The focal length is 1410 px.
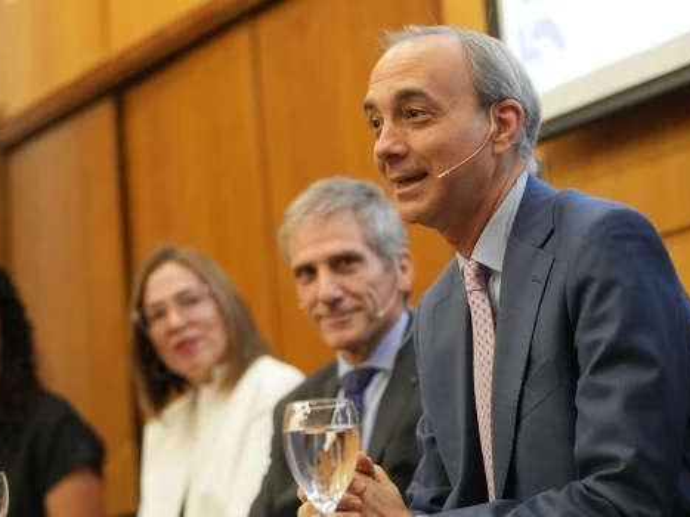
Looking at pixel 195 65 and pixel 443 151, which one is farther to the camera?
pixel 195 65

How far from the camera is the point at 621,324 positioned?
1.68 meters

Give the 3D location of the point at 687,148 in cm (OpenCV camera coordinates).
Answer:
(68, -22, 279)

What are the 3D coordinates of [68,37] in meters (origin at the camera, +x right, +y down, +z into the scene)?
(-1.04, -0.83, 5.32)

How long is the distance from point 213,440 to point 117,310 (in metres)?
1.83

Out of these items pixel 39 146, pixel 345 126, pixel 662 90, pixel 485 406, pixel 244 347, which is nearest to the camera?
pixel 485 406

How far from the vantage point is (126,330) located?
5061mm

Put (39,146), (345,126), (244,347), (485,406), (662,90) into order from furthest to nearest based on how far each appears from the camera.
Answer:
(39,146), (345,126), (244,347), (662,90), (485,406)

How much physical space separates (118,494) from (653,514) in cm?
362

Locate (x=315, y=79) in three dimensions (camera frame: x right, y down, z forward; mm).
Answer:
(-88, -535, 4192)

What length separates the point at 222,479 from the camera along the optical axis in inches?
128

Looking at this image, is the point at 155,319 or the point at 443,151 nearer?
the point at 443,151

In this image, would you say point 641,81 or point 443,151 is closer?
point 443,151

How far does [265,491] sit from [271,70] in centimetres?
187

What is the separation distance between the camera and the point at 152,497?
3.51m

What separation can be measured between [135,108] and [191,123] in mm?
392

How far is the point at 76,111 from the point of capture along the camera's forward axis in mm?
5353

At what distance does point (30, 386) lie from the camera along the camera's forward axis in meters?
3.91

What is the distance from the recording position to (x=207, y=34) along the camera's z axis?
15.4ft

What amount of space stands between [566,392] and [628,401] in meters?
0.14

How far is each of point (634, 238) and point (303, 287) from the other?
1.31 m

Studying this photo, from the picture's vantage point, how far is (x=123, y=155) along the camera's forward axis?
5132mm

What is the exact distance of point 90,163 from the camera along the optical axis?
5.23 metres
